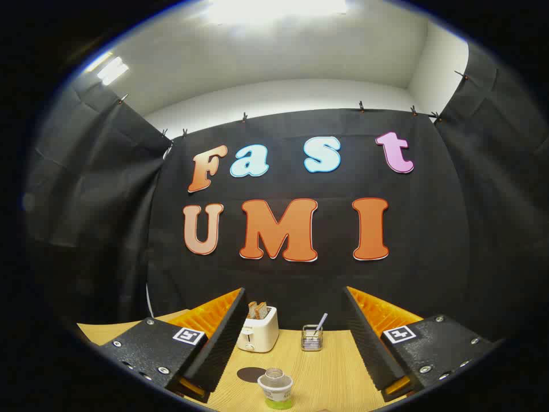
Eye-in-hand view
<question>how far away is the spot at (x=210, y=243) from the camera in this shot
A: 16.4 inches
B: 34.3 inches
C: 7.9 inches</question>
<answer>B</answer>
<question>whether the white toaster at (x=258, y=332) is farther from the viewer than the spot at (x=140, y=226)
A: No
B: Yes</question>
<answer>A</answer>
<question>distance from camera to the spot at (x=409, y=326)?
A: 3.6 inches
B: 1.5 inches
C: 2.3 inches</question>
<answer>C</answer>
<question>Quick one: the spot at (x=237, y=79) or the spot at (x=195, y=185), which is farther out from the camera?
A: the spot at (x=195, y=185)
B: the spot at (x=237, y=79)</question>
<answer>B</answer>
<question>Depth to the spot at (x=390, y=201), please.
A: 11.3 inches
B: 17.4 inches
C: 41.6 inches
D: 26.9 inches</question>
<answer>D</answer>
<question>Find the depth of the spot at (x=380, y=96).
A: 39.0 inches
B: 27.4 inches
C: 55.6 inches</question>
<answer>C</answer>
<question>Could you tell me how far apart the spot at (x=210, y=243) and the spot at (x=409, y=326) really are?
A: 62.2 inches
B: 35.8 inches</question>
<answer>B</answer>
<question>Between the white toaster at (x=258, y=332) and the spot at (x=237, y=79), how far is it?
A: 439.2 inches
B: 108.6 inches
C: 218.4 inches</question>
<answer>B</answer>
